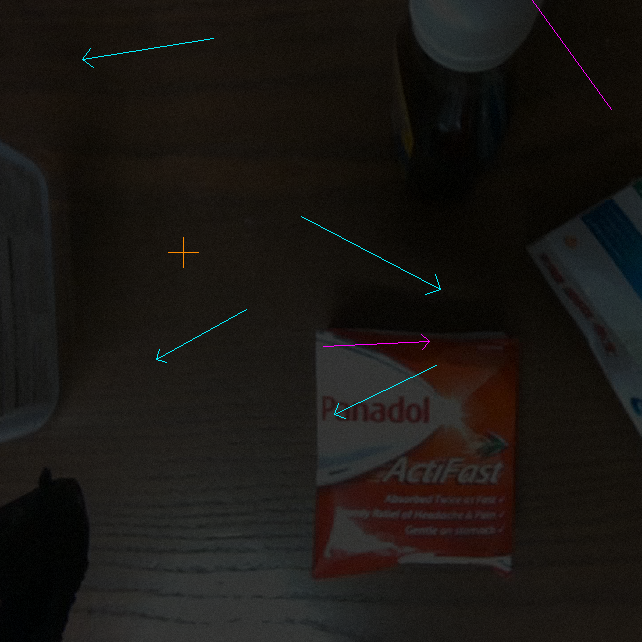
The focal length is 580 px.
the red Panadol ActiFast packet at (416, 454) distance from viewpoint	195mm.
